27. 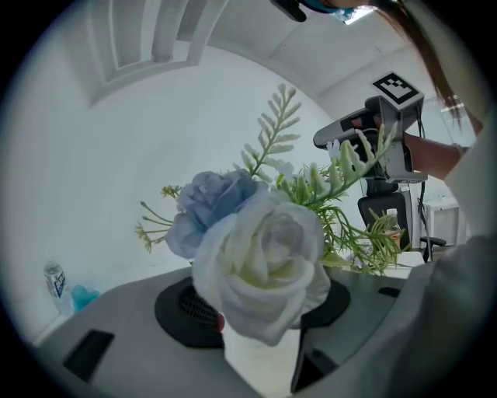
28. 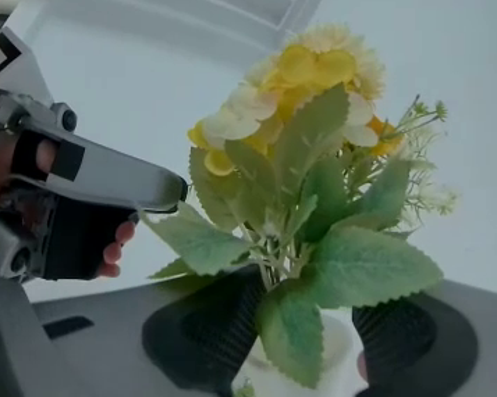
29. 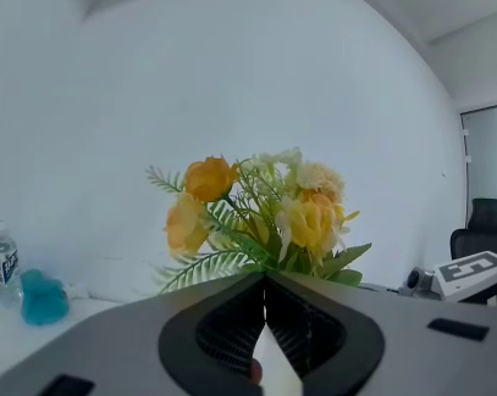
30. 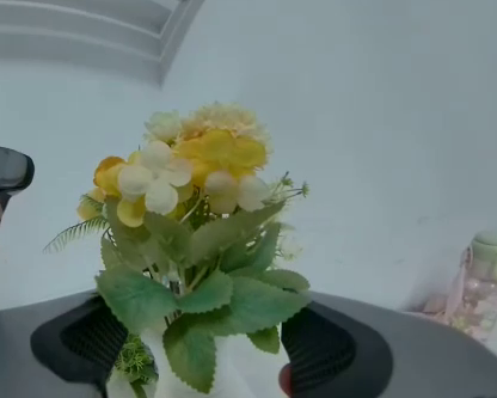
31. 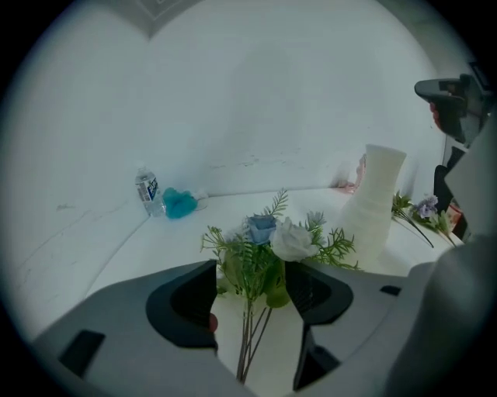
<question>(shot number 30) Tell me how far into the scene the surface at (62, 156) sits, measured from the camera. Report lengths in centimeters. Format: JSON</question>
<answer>{"answer_cm": 37.4}</answer>
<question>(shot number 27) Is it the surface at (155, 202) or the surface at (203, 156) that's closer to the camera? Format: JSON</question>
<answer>{"answer": "surface at (155, 202)"}</answer>
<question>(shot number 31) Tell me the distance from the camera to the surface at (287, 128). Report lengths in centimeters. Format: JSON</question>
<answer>{"answer_cm": 39.1}</answer>
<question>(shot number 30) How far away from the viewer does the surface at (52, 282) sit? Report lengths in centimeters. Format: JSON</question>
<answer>{"answer_cm": 31.8}</answer>
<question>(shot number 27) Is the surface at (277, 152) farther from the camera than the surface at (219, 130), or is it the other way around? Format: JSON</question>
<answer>{"answer": "surface at (277, 152)"}</answer>
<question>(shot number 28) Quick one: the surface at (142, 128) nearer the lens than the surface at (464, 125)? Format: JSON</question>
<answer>{"answer": false}</answer>
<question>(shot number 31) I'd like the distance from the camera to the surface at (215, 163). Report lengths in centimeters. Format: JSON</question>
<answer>{"answer_cm": 43.3}</answer>
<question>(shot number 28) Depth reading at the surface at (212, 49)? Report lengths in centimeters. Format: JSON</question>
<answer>{"answer_cm": 70.7}</answer>
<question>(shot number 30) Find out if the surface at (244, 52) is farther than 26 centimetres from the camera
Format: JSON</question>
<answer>{"answer": true}</answer>
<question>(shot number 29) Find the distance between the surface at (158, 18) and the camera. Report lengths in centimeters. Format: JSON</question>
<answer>{"answer_cm": 38.8}</answer>
